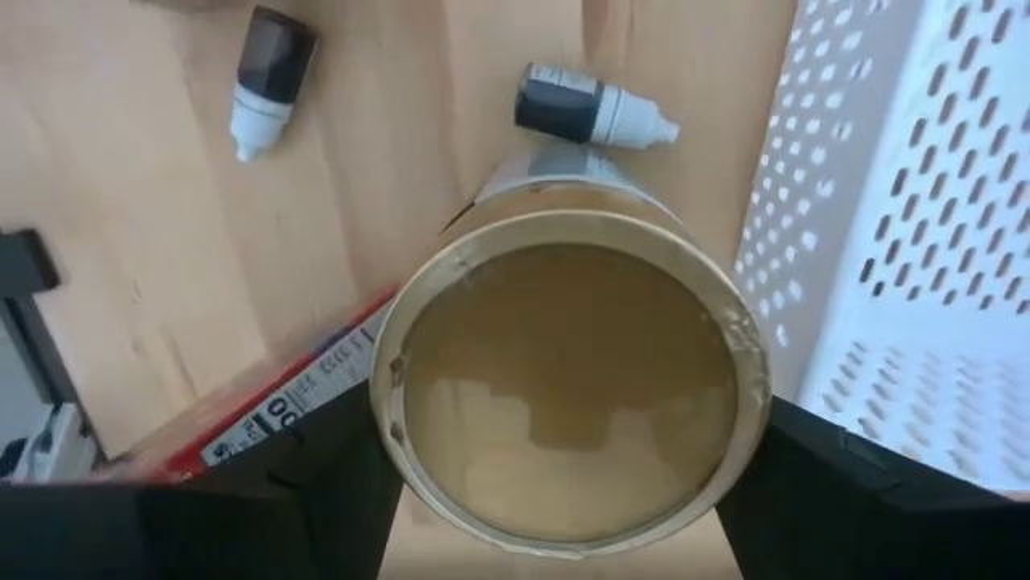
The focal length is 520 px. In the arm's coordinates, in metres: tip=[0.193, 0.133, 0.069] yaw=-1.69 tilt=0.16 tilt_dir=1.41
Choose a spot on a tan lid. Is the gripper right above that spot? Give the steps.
Tan lid: pixel (567, 387)
Spot straight below the gripper: (561, 381)
Offset right in the image ≈ 0.002 m
Offset up in the image ≈ 0.015 m
Image right, in the arm's axes = (cos(yaw), sin(yaw)) = (cos(-1.69), sin(-1.69)) = (-0.119, -0.993)
Image up, in the arm's axes = (-sin(yaw), cos(yaw)) = (0.993, -0.119)
Move = offset right × image right + offset up × image up = 0.002 × (-0.119, -0.993) + 0.015 × (0.993, -0.119) = (0.015, -0.004) m
Target = tip + move = (0.193, 0.133) + (0.015, -0.004) = (0.208, 0.129) m
Length of the move = √(0.015² + (-0.004)²) = 0.016 m
Lined up (within 0.02 m)? 0.016 < 0.02, so yes
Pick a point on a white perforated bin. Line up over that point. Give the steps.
White perforated bin: pixel (903, 242)
Spot straight below the gripper: (561, 381)
Offset right in the image ≈ 0.103 m
Offset up in the image ≈ 0.014 m
Image right, in the arm's axes = (cos(yaw), sin(yaw)) = (cos(-1.69), sin(-1.69)) = (-0.119, -0.993)
Image up, in the arm's axes = (-sin(yaw), cos(yaw)) = (0.993, -0.119)
Move = offset right × image right + offset up × image up = 0.103 × (-0.119, -0.993) + 0.014 × (0.993, -0.119) = (0.002, -0.104) m
Target = tip + move = (0.193, 0.133) + (0.002, -0.104) = (0.195, 0.029) m
Length of the move = √(0.002² + (-0.104)²) = 0.104 m
Lined up before moving (within 0.02 m)? 0.104 ≥ 0.02, so no
